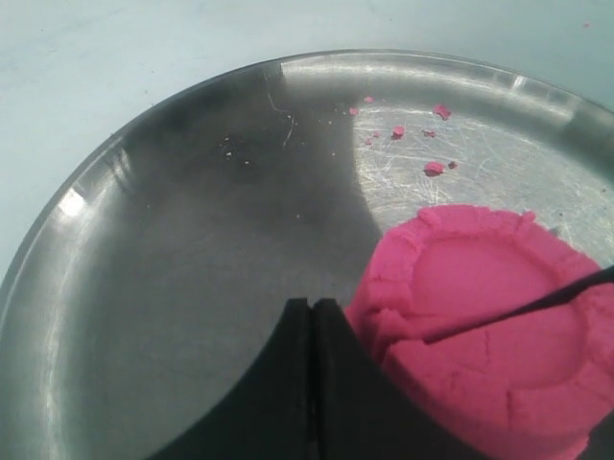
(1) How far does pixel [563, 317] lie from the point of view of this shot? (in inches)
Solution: 4.7 in
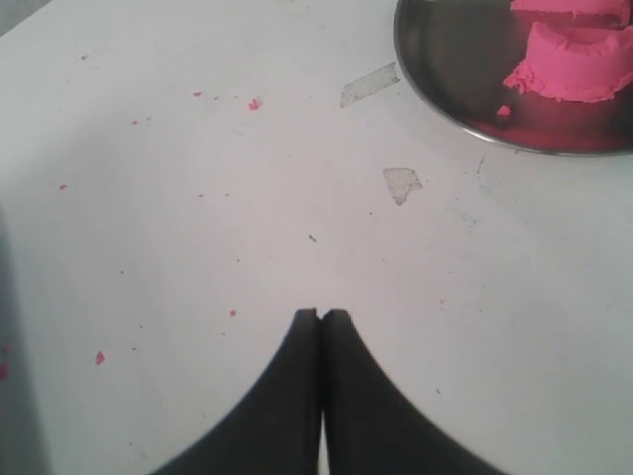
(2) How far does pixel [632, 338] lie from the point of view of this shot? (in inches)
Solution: 10.3 in
